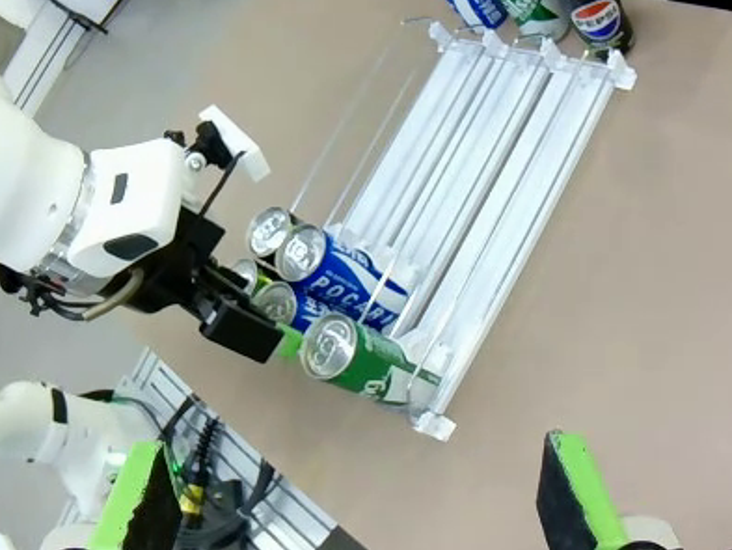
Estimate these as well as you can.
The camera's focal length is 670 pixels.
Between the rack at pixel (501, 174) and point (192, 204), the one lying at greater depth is the rack at pixel (501, 174).
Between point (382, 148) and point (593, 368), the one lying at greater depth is point (382, 148).
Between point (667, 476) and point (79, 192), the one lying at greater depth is point (667, 476).
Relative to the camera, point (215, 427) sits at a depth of 94 centimeters.
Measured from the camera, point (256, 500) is 84 centimeters away.
